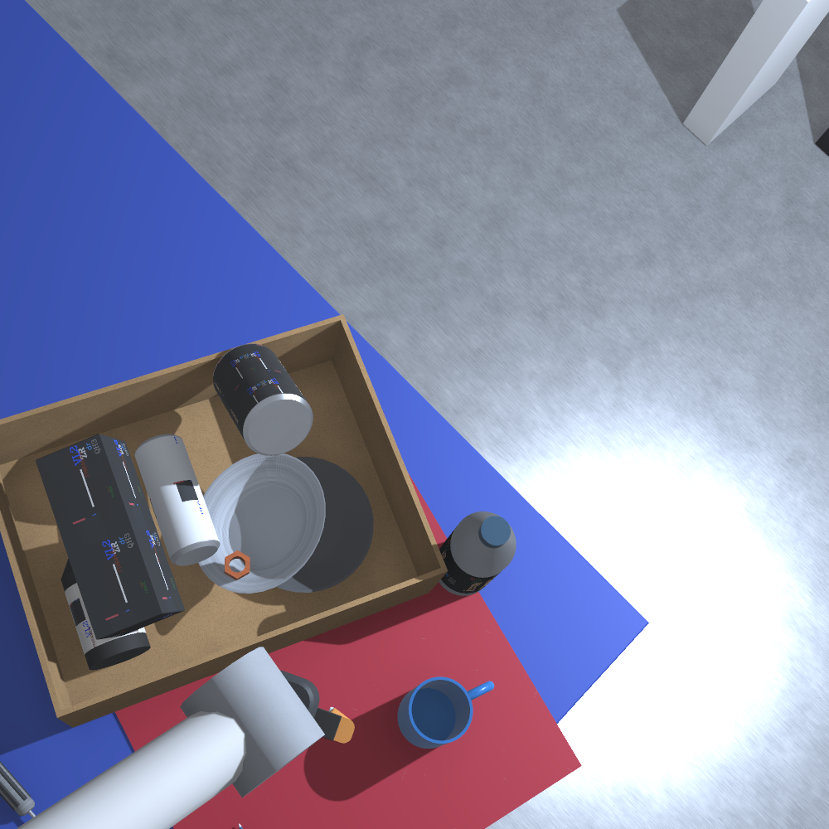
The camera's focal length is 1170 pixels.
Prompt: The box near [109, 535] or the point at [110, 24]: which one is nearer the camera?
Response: box near [109, 535]

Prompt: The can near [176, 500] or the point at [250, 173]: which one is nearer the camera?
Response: can near [176, 500]

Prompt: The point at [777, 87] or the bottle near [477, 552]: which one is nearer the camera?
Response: bottle near [477, 552]

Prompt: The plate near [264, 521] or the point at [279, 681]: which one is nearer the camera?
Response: point at [279, 681]

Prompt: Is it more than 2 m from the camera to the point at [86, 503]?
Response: No.

